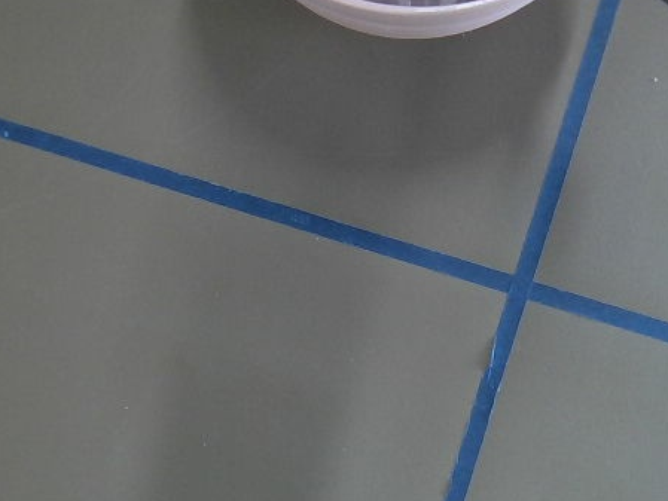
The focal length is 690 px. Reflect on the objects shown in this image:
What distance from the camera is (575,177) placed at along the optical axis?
361 mm

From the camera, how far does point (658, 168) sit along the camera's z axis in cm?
35.9

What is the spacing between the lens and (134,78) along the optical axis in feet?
1.248

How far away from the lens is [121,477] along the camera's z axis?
35.9 cm

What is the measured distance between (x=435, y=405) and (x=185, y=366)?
133 millimetres

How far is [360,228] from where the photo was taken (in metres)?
0.365

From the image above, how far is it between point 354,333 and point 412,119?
0.118m

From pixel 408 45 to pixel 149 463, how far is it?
10.27 inches

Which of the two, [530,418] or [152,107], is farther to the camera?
[152,107]

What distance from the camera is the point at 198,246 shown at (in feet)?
1.211

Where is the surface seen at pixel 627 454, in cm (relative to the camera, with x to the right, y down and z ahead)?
(15.0, 10.4, 34.5)

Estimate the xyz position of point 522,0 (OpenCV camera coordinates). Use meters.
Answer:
(0.079, -0.105, 0.294)

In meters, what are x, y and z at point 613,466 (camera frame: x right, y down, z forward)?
(0.143, 0.110, 0.344)

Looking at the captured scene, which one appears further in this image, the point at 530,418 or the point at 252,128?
the point at 252,128

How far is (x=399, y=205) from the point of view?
0.365 metres

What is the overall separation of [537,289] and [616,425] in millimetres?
81

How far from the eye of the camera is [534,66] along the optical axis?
0.368 metres

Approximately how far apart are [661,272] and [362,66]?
7.49 inches

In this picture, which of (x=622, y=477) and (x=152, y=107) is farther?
(x=152, y=107)

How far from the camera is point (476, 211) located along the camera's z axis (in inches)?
14.25

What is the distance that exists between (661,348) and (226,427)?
22.9 cm
